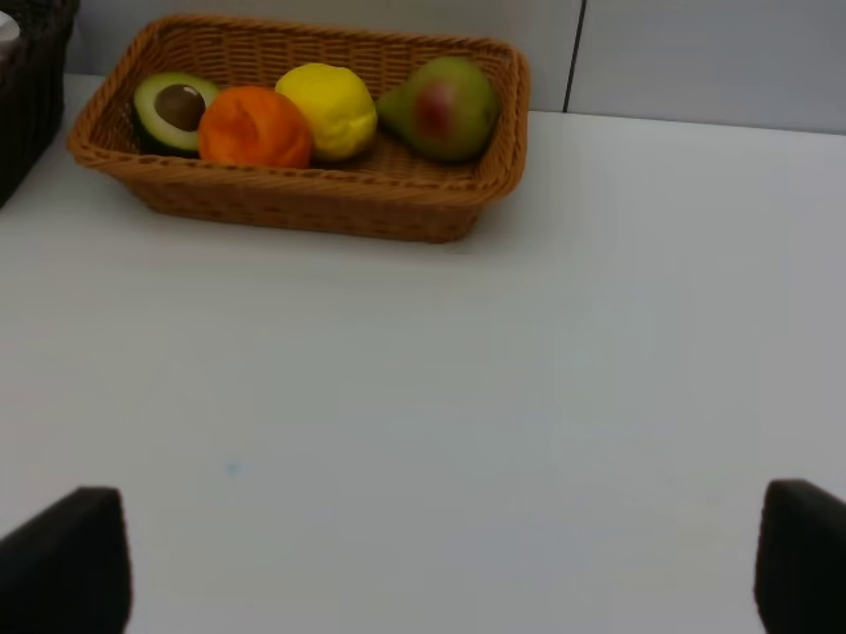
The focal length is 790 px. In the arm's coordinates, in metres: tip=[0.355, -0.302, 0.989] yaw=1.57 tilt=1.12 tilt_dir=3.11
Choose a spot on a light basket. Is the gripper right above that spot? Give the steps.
Light basket: pixel (306, 198)
Where the gripper would land: below the picture
Offset right in the picture ≈ -0.062 m
Offset up in the picture ≈ 0.330 m
Picture right, in the arm's axes = (cos(yaw), sin(yaw)) = (cos(1.57), sin(1.57)) = (0.001, 1.000)
Picture up, in the arm's axes = (-sin(yaw), cos(yaw)) = (-1.000, 0.001)
Move = offset right * picture right + offset up * picture up = -0.062 * (0.001, 1.000) + 0.330 * (-1.000, 0.001) = (-0.330, -0.062) m
Target = tip + move = (0.355, -0.302) + (-0.330, -0.062) = (0.025, -0.364) m
Length of the move = sqrt((-0.330)^2 + (-0.062)^2) = 0.336 m
Lined up (within 0.02 m)? 0.336 >= 0.02, so no
